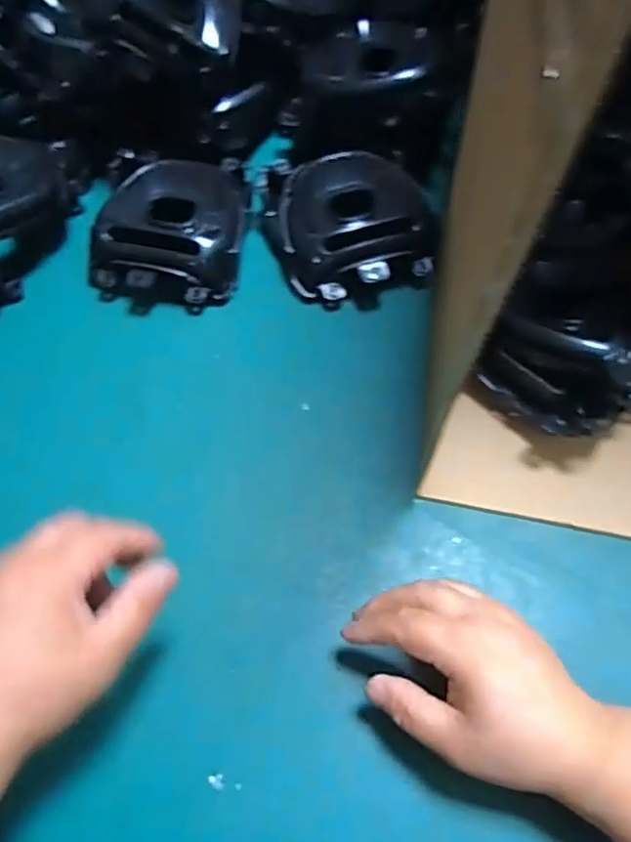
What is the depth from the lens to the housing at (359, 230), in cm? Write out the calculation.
Opposite edges: (261, 230), (437, 230)
True span across the line of sight ≈ 15.6 cm
Apparent span = 437 - 261 = 176 px
Focal length ≈ 610 px
Depth = focal length * true span / apparent span = 610 * 15.6 / 176 = 54.1 cm
